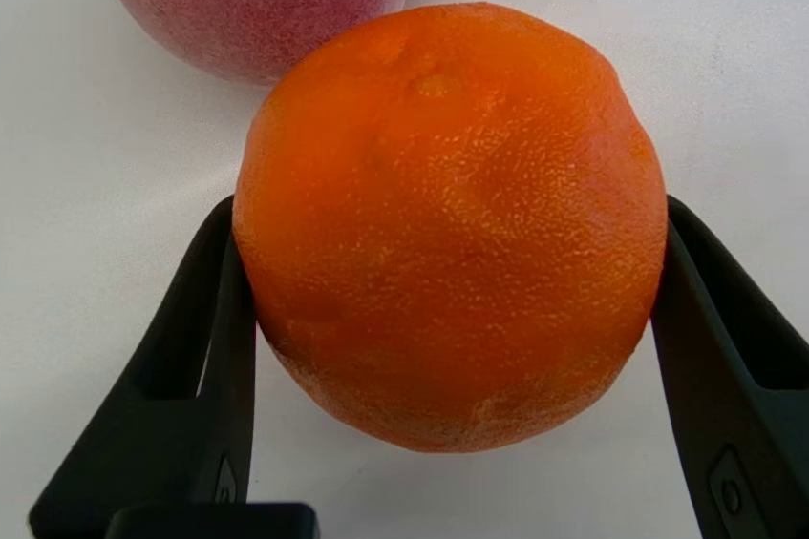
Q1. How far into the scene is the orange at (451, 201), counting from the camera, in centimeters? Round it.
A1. 8 centimeters

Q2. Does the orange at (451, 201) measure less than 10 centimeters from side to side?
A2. Yes

